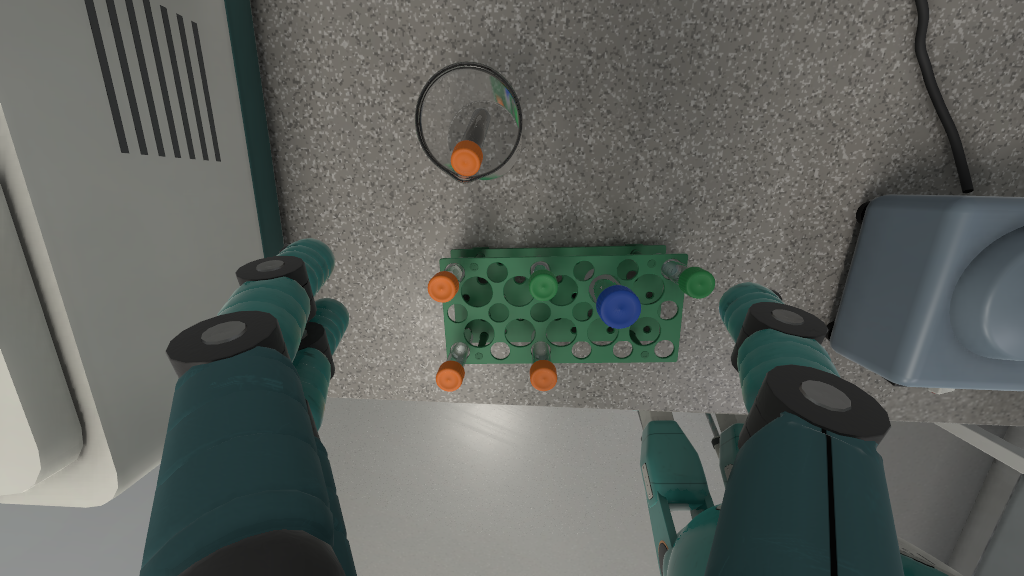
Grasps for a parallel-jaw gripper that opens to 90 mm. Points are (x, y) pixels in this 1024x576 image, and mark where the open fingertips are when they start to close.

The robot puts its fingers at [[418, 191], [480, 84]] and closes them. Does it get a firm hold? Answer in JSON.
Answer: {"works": false, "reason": "finger_hits_object"}

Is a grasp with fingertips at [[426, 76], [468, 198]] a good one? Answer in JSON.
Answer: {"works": true}

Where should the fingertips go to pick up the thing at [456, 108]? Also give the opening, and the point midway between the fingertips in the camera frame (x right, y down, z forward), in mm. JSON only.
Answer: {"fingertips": [[430, 171], [520, 83]], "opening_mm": 90, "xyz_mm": [-28, -116, 265]}

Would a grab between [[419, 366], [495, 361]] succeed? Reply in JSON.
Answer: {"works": true}

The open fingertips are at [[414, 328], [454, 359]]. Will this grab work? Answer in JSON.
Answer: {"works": false, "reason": "finger_hits_object"}

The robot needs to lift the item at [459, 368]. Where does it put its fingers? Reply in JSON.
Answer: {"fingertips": [[432, 351], [479, 369]]}

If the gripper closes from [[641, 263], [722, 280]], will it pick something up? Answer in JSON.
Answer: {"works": true}

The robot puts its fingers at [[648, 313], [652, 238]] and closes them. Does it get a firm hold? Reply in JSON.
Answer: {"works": false, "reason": "slips"}

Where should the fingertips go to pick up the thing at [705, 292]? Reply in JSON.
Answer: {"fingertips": [[665, 297], [697, 250]]}

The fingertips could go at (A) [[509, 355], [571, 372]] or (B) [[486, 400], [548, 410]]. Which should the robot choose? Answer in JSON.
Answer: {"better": "A", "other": "misses"}

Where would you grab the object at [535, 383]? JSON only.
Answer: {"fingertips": [[517, 361], [567, 357]]}

